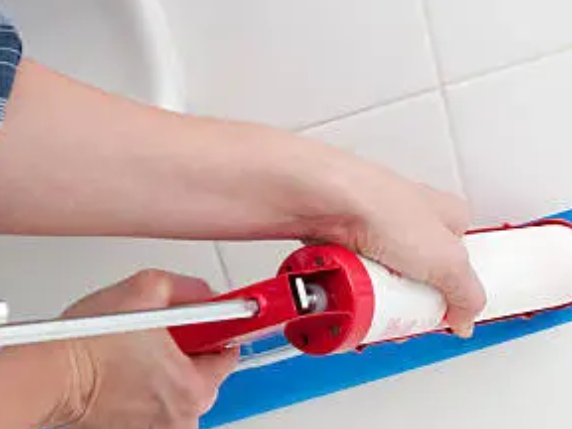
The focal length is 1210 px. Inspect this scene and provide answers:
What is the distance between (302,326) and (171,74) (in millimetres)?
201

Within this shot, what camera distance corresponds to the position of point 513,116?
0.95 metres

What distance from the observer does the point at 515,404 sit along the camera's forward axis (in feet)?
3.23

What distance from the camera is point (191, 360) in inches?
32.4

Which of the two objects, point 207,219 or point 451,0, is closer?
point 207,219

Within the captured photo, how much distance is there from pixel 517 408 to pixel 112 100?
18.7 inches

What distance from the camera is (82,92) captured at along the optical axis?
0.66m

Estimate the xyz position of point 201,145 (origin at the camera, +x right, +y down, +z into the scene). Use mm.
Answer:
(-49, -39, 697)

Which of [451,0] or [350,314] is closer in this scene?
[350,314]

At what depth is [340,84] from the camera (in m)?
0.90

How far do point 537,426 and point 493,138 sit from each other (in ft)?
0.77

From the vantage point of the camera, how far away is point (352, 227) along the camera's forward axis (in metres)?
0.77

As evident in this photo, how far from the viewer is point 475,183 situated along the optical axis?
3.20ft

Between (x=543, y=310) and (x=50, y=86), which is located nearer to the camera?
(x=50, y=86)

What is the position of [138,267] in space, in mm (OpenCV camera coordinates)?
(-115, 41, 944)

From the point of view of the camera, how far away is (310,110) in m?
0.90

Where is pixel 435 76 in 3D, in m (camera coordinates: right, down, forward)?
(0.11, -0.10, 0.91)

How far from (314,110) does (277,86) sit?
0.04 m

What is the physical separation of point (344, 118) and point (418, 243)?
182mm

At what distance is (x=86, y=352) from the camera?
2.62ft

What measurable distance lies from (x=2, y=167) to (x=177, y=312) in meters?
0.12
